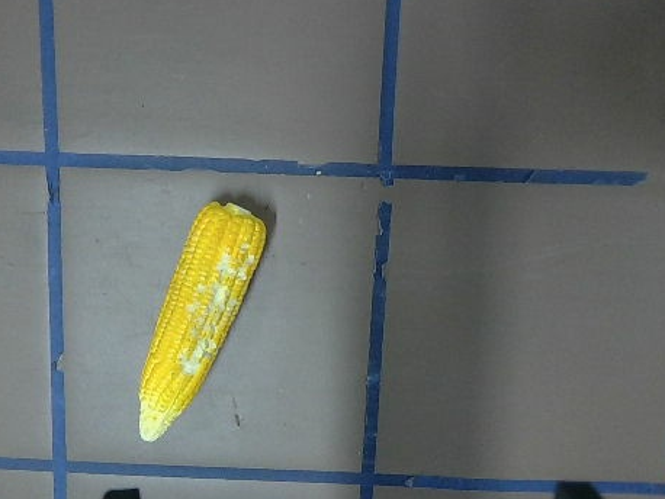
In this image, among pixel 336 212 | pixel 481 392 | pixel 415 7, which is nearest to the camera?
pixel 415 7

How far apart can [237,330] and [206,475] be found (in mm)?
124

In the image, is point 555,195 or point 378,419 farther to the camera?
point 378,419

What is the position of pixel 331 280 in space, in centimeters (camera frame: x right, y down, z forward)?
(-0.1, 2.3, 50.3)

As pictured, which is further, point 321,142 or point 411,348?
point 411,348

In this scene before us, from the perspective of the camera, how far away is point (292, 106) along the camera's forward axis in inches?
18.64

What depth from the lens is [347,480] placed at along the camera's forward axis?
0.536 meters

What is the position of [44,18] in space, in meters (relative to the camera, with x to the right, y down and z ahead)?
(-0.196, -0.158, 0.454)

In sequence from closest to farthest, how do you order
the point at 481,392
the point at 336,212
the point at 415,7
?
the point at 415,7 < the point at 336,212 < the point at 481,392

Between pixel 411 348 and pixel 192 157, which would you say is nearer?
pixel 192 157

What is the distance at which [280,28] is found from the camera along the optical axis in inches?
18.15

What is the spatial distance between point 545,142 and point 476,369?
17.4cm

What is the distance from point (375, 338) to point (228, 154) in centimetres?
17.4

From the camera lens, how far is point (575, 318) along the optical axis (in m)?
0.512

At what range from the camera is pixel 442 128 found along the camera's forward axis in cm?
48.0

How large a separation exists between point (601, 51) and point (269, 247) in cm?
26.6

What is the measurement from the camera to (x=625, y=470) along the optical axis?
1.768ft

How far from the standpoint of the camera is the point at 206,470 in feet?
1.749

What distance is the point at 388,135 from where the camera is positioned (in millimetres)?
480

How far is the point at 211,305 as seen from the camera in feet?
1.533

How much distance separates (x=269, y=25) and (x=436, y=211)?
0.174 metres

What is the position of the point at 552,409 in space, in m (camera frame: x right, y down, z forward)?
(0.168, 0.123, 0.527)

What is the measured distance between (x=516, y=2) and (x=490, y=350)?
0.811ft
